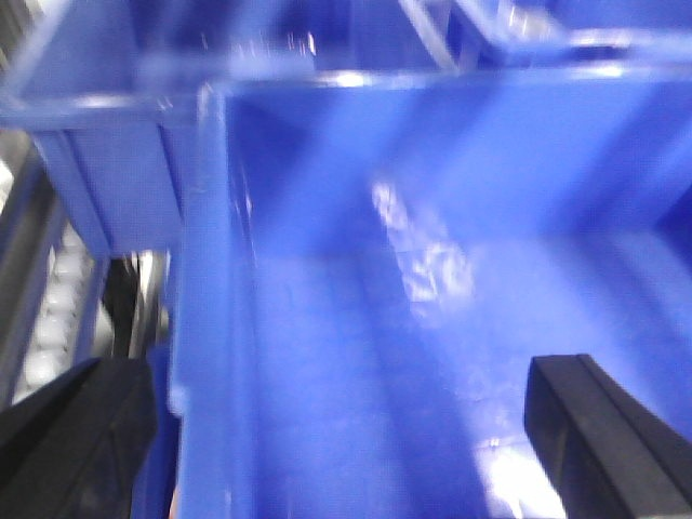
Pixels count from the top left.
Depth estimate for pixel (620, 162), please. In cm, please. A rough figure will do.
44
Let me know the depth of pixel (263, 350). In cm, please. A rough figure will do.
40
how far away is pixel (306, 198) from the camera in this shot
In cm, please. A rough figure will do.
43
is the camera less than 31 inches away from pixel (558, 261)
Yep
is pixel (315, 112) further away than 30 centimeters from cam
Yep
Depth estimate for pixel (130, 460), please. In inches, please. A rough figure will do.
4
